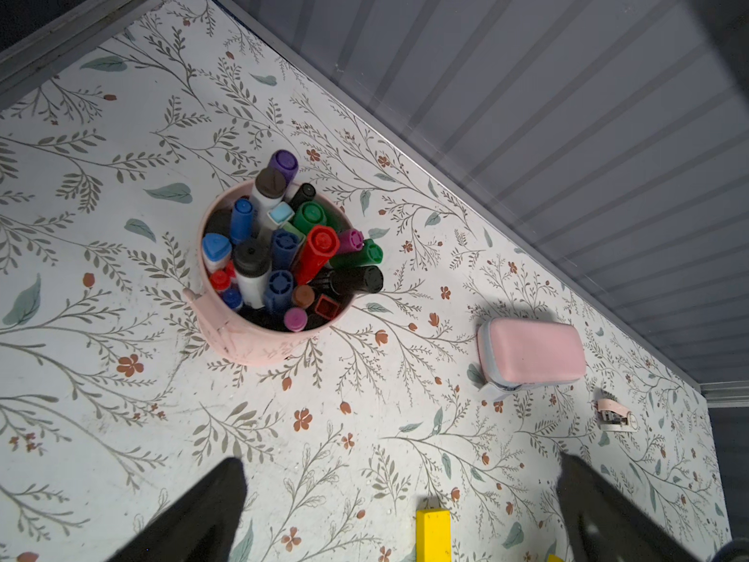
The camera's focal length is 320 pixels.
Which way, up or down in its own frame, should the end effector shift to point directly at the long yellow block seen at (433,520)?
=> Move the gripper down.
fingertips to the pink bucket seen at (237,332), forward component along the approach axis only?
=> Roughly 8.8 cm.
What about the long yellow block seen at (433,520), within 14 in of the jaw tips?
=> yes
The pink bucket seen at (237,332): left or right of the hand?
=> Pretty sure it's left.
